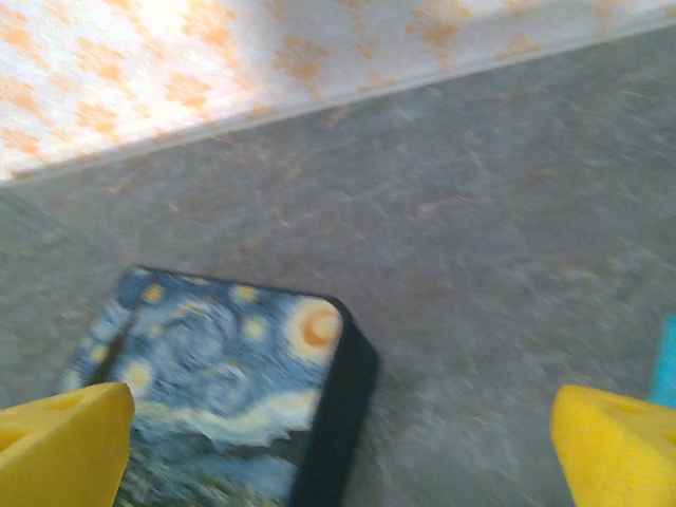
Operator: How much farther away does pixel (381,395) sit than pixel (559,406)? In cm, please. Tell me briefly.
Robot: Looks like 16.5 cm.
Operator: Identify whichever of pixel (394,297) and pixel (133,26) lies farther from the camera. Answer in a sentence.
Robot: It's pixel (133,26).
Operator: How far is it from pixel (559,406) over to pixel (214,200)? In cm, please. Tell me briefly.
Robot: ~37.6 cm
Operator: How far does the camera sit from pixel (259,212)? In cm, please. Answer in a sentence.
Robot: The camera is 38.1 cm from pixel (259,212).
Operator: How far into the scene is pixel (315,226), counting from the camera? In cm, please. Answer in a sentence.
Robot: It's roughly 34.8 cm from the lens.
Operator: Could you tell me how far apart pixel (394,297) and pixel (133,26) really are? In cm, please. Tell me briefly.
Robot: Straight line: 38.4 cm.
